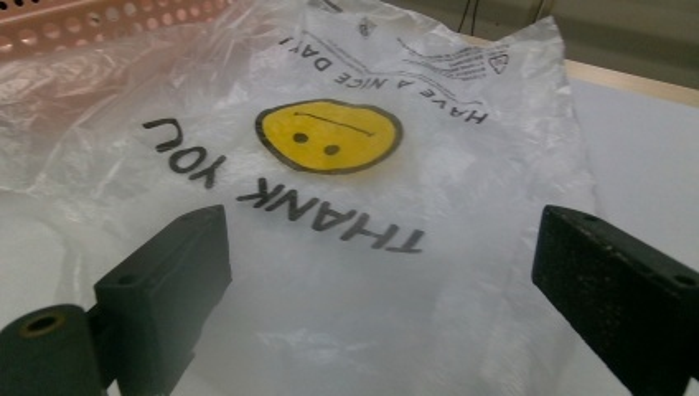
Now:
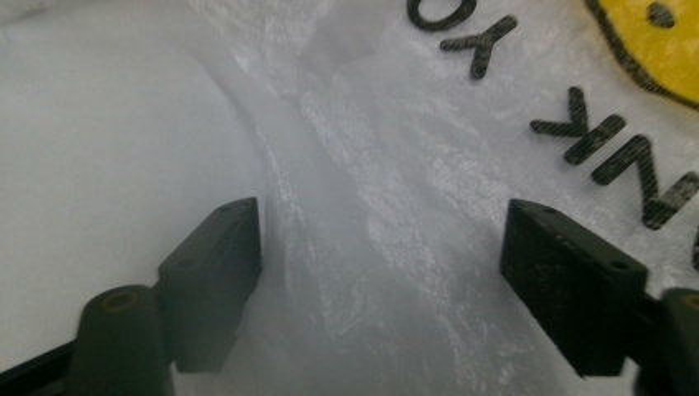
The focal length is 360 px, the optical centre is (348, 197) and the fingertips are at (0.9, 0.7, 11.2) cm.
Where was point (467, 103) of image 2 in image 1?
[203, 200]
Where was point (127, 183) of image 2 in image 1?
out of view
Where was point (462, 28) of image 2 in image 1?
[200, 167]
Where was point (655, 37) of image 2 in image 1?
[298, 147]
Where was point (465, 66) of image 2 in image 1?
[202, 184]
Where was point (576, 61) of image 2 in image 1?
[262, 165]
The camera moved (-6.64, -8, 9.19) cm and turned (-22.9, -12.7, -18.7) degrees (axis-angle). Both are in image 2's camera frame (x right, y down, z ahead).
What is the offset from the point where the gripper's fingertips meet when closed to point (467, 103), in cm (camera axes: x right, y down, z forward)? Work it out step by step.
Match in image 1: (203, 200)
Lens distortion: small
Corrected for the turn = (203, 200) rotated by (22.9, 12.7, 18.7) degrees = (310, 18)
Disparity in x = 310 − 467 = -157 px
Pixels from centre = 310 − 348 = -38 px
Depth = (focal length × move right − pixels from centre × move ahead) / disparity = (360 × (-6.64) − (-38) × 9.19) / (-157) = (-2390.4 − (-349.22)) / (-157) = -2041.18 / (-157) = 13.0 cm
Right of the camera = (x − centre x) × depth / focal length = (467 − 348) × 13.0 / 360 = 4.3 cm
Down from the camera = (y − centre y) × depth / focal length = (103 − 197) × 13.0 / 360 = -3.4 cm
From the fingertips = (right, down, depth) − fingertips = (4.3, -3.4, 13.0) − (0.9, 0.7, 11.2) = (3.4, -4.1, 1.8) cm
Would closing now pinch that exact spot? no
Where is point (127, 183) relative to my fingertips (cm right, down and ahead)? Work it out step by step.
Match in image 1: out of view, so can't triangulate
Depth by eye ≈ 12.4 cm
Right of the camera = (x − centre x) × depth / focal length = (127 − 348) × 12.4 / 360 = -7.6 cm
Down from the camera = (y − centre y) × depth / focal length = (183 − 197) × 12.4 / 360 = -0.5 cm
From the fingertips = (right, down, depth) − fingertips = (-7.6, -0.5, 12.4) − (0.9, 0.7, 11.2) = (-8.5, -1.2, 1.2) cm
Would closing now pinch that exact spot? no
